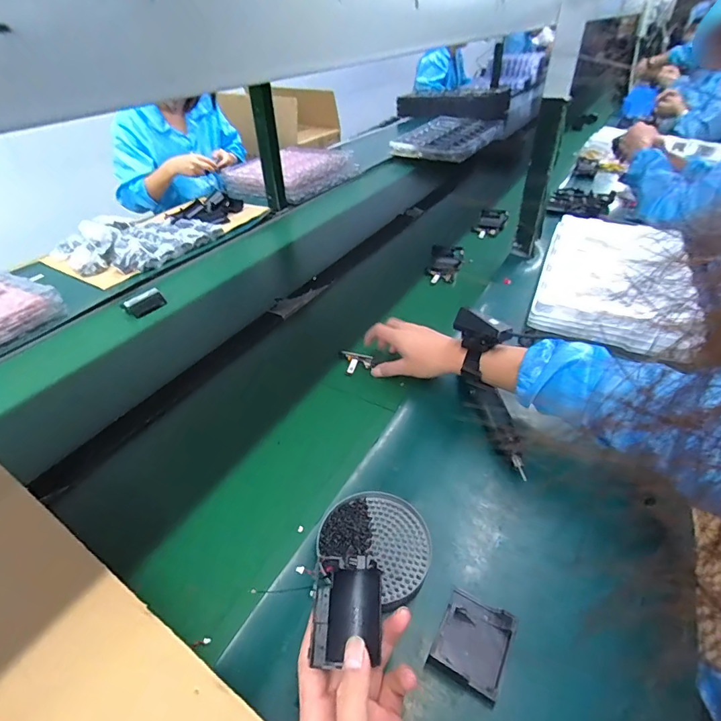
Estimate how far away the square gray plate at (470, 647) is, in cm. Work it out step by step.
Opposite edges: (501, 609), (469, 690)
Physical span ≈ 7.8 cm
Apparent span = √((501 - 469)² + (690 - 609)²) = 87 px
Focal length ≈ 420 px
Depth = focal length × physical span / apparent span = 420 × 7.8 / 87 = 37.7 cm
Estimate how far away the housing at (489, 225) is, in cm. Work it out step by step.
Opposite edges: (471, 228), (504, 227)
Physical span ≈ 8.6 cm
Apparent span = √((504 - 471)² + (228 - 227)²) = 33 px
Depth = focal length × physical span / apparent span = 420 × 8.6 / 33 = 109.5 cm
